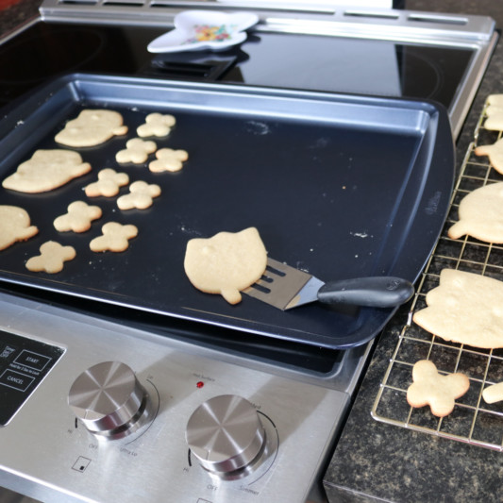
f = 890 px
| viewer distance to the metal spatula @ (x=338, y=292) | 743 mm |
| breadth of the small flower cookie @ (x=435, y=388) | 40 mm |
| which farther the small white dish @ (x=204, y=31) or the small flower cookie @ (x=435, y=388) | the small white dish |
| true length of the small white dish @ (x=204, y=31) | 153 mm |
| the small white dish @ (x=204, y=31) / the metal spatula @ (x=338, y=292) distance | 599 mm |
